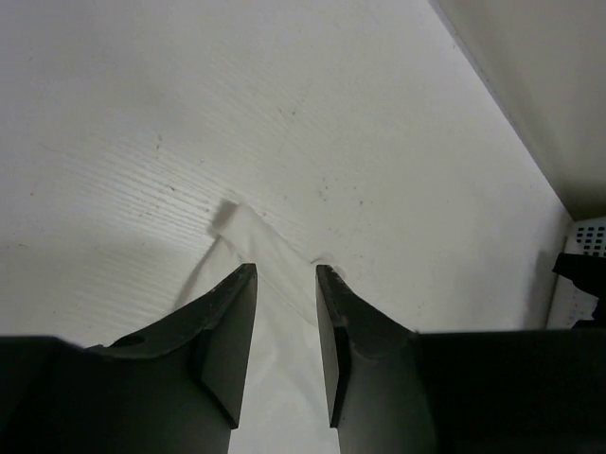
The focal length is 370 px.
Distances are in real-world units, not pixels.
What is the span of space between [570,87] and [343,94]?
29.3 centimetres

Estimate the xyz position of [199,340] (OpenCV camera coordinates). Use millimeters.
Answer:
(-20, 23, 76)

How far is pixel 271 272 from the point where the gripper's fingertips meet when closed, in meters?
0.102

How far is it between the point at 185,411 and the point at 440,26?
392mm

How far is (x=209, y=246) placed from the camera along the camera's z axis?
221 mm

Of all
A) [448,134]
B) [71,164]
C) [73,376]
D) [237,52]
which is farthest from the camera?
[448,134]

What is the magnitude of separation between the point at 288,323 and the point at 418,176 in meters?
0.185

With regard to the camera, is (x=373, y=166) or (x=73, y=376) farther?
(x=373, y=166)

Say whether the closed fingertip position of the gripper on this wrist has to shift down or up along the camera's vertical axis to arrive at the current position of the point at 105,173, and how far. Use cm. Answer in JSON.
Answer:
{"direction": "up", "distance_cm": 4.6}

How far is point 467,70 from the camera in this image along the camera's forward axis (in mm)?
379

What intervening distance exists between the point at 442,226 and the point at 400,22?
0.637ft

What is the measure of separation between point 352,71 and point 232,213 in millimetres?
148

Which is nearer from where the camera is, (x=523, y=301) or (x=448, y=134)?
(x=448, y=134)

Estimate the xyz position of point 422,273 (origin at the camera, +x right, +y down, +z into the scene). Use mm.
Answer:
(124, 41, 361)

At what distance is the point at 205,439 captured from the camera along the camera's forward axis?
8.0cm

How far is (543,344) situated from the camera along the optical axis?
3.2 centimetres

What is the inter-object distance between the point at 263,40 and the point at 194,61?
51 millimetres

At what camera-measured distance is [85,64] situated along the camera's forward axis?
17.4 centimetres

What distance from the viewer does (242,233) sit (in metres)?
0.235

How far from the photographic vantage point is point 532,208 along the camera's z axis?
0.513 meters

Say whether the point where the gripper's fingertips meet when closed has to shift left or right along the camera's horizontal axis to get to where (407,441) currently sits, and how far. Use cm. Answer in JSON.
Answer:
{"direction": "right", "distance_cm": 1.8}

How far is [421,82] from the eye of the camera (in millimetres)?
334

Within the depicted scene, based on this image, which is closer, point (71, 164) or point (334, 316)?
point (334, 316)

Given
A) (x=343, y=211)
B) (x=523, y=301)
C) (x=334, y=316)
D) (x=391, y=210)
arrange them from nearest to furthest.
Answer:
(x=334, y=316) < (x=343, y=211) < (x=391, y=210) < (x=523, y=301)

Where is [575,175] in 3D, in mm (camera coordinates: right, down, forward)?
(414, -84, 541)

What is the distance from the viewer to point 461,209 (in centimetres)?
39.5

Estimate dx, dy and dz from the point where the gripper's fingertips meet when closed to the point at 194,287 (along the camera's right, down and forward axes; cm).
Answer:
(-5.5, 1.6, 6.9)
